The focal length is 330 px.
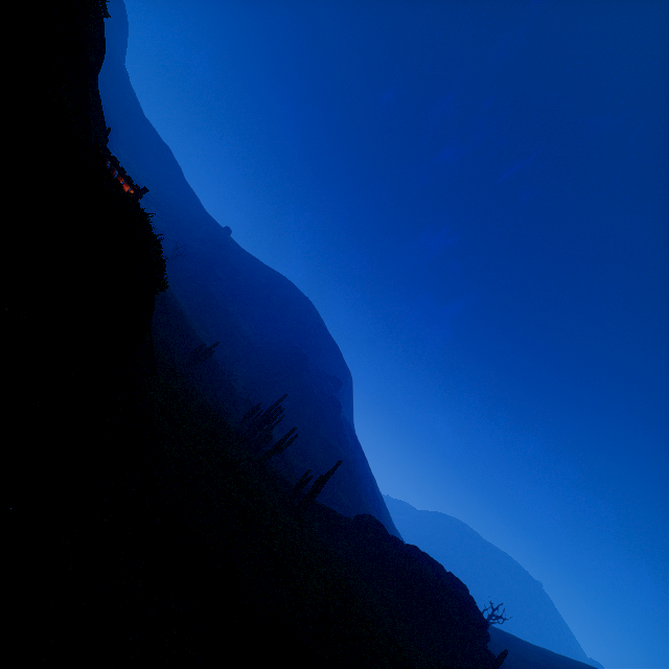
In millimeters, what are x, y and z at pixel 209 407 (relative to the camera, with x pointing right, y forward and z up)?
(-9353, 25047, -5440)

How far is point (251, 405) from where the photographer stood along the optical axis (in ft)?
158

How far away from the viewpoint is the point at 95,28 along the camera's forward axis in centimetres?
1119

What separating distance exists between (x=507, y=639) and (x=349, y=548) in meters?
65.8

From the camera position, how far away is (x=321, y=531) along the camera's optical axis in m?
23.3

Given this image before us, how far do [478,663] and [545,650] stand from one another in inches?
2707

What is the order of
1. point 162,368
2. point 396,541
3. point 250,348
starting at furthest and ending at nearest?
point 250,348, point 396,541, point 162,368

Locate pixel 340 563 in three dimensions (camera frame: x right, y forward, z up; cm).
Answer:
(31, 1802, -1236)

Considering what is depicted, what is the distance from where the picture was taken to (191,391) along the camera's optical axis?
23.8m

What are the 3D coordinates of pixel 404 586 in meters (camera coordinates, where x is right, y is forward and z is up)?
(4.92, 23.66, -17.85)

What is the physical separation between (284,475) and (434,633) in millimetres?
19616

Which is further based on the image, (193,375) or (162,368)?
(193,375)

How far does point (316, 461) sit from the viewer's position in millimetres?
59094

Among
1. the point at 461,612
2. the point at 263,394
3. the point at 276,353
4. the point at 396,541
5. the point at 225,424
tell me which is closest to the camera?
the point at 225,424

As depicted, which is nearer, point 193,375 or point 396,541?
point 396,541

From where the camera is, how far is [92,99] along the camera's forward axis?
13031 millimetres

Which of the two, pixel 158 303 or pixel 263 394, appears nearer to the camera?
pixel 158 303

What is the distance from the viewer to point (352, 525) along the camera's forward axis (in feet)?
99.0

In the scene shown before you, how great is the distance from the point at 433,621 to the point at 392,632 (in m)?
10.8

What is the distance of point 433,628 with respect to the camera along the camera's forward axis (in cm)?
2202

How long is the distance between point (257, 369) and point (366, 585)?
5228 centimetres

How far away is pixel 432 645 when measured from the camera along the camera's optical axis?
21594mm

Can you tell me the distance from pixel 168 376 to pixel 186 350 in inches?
849
